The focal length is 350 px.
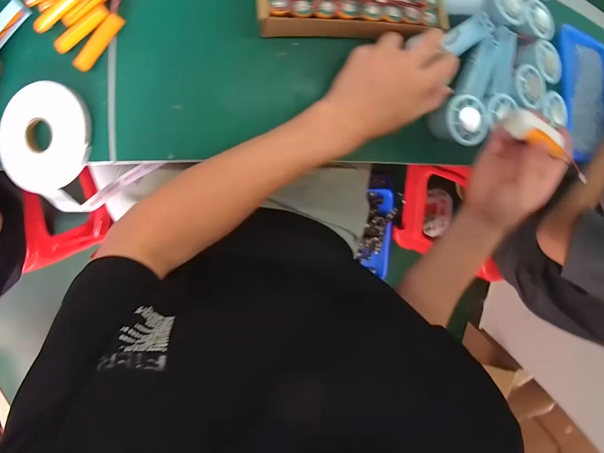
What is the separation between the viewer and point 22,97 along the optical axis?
0.29 metres

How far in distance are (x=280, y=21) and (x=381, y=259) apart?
103.0 centimetres

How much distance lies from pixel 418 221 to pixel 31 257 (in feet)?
3.62

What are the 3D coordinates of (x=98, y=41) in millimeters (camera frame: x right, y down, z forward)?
(-221, -207, 294)

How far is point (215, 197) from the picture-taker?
28.9 cm

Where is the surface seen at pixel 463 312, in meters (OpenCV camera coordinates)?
(0.785, 0.413, 1.494)

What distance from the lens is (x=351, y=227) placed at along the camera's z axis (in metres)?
0.56

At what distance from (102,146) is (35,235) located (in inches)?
21.55

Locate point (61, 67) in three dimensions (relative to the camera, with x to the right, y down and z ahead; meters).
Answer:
(-0.278, -0.187, 0.300)

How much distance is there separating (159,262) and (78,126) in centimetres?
19.4

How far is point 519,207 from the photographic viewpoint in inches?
10.71

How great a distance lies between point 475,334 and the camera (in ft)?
4.61

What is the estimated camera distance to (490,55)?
0.35m

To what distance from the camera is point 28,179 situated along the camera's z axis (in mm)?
323

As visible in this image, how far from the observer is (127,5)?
11.77 inches

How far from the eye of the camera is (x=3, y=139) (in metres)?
0.30

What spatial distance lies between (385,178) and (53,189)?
3.521ft
